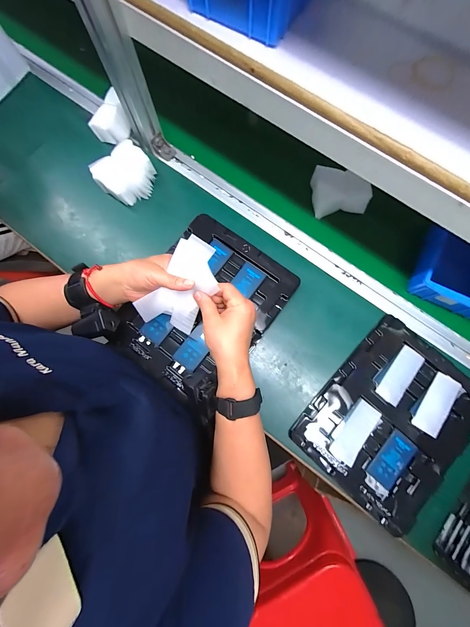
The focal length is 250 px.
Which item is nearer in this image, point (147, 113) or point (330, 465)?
point (330, 465)

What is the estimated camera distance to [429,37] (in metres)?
0.34

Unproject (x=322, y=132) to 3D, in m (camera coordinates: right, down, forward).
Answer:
(0.103, -0.215, 0.299)

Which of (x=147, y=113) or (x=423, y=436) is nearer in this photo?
(x=423, y=436)

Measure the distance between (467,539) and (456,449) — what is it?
0.378 feet

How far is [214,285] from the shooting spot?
13.02 inches

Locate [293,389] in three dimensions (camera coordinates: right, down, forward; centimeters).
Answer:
(10.0, 13.1, 43.3)

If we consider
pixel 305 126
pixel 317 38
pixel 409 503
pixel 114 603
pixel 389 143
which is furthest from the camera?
pixel 409 503

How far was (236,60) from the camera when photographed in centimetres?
29.2

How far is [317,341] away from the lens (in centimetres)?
45.2

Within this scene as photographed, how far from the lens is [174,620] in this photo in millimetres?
164

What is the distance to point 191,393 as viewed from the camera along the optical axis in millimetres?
336

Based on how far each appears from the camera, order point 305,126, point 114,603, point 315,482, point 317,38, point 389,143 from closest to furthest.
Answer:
point 114,603
point 389,143
point 305,126
point 317,38
point 315,482

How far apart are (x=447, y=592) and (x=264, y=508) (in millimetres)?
1511

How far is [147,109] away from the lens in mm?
450

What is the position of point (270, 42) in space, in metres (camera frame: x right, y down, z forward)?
(0.040, -0.306, 0.285)

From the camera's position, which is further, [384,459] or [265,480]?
[384,459]

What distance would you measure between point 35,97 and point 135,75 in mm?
361

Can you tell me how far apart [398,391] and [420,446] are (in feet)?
0.29

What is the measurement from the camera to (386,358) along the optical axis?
43.1cm

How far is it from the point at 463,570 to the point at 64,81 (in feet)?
3.71

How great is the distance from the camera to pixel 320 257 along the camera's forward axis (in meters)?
0.48

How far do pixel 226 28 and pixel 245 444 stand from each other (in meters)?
0.50
